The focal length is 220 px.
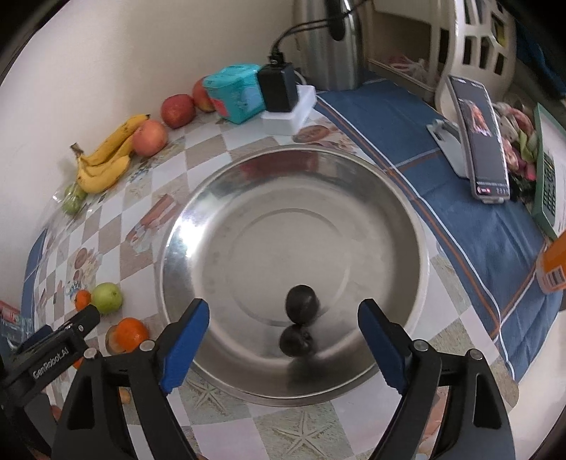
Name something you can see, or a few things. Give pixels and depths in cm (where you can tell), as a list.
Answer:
- white block [284,122]: 25.9 cm
- steel bowl [177,248]: 19.9 cm
- blue cloth [407,142]: 23.5 cm
- teal box [234,92]: 26.0 cm
- steel kettle [329,42]
- stand [451,150]: 21.4 cm

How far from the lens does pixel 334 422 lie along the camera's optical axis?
124mm

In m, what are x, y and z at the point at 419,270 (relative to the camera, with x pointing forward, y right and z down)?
(0.136, 0.102, 0.020)

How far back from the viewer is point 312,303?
0.157m

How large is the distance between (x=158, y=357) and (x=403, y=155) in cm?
29.8

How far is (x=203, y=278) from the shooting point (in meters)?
0.202

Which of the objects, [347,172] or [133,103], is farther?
[133,103]

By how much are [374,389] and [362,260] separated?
0.111 meters

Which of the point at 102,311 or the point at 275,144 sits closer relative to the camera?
the point at 102,311

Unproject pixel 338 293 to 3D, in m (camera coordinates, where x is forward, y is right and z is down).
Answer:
(0.174, 0.047, 0.042)

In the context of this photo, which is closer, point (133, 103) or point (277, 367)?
point (277, 367)

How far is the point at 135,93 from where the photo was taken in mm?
314

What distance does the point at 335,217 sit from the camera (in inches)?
8.06

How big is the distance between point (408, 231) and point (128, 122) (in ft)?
1.668

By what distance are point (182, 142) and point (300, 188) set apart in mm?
251

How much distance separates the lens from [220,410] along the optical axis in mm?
143

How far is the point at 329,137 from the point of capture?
259mm

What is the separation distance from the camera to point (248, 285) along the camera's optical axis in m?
0.193
